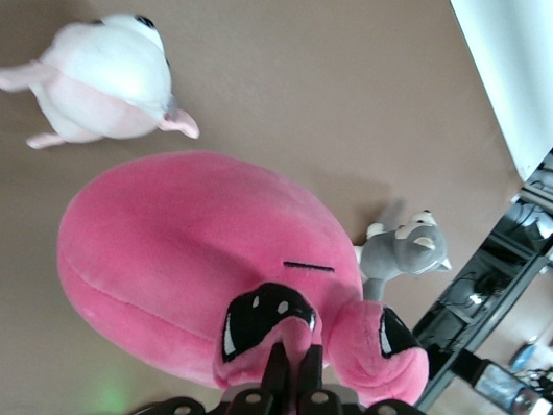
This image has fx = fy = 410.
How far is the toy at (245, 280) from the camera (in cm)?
20.8
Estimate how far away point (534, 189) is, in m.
1.236
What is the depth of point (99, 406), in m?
0.688
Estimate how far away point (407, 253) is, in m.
0.810
